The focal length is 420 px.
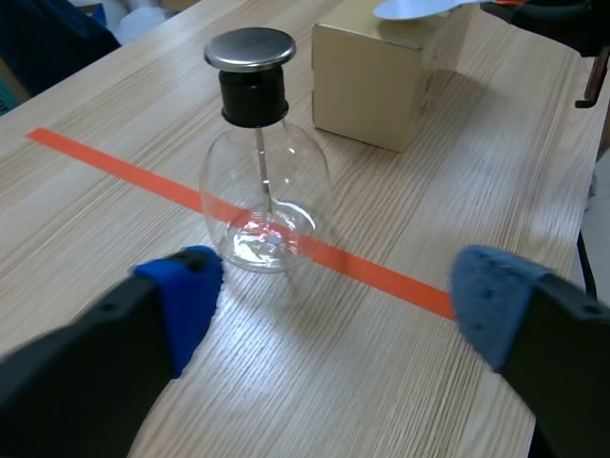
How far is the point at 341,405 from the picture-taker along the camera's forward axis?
0.810 ft

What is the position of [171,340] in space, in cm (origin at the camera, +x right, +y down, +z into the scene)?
(-3.3, 2.7, 10.1)

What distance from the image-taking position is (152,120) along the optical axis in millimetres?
457

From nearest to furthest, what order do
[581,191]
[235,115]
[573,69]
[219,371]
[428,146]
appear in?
[235,115] < [219,371] < [581,191] < [428,146] < [573,69]

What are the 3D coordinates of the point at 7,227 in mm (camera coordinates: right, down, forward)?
(-259, -1, 362)

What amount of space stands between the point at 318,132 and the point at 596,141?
0.266m

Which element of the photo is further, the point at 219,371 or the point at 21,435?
the point at 219,371

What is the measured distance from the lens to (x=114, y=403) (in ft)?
0.270

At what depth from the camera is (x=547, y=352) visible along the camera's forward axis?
88 millimetres

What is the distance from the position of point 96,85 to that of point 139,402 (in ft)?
1.708

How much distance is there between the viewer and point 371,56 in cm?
35.2

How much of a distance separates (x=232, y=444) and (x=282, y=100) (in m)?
0.201

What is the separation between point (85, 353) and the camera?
75 mm

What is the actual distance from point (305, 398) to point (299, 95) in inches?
13.38

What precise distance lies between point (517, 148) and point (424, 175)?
0.100 m

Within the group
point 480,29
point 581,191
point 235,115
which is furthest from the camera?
point 480,29

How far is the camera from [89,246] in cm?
34.1

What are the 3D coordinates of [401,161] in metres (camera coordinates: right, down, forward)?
(0.091, -0.063, 0.395)

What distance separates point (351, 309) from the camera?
0.954 ft

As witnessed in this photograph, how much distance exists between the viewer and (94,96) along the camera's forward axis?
49.7 centimetres

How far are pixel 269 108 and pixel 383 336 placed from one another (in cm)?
16.1

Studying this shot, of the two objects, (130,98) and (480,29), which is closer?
(130,98)

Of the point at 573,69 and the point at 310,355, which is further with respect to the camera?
the point at 573,69
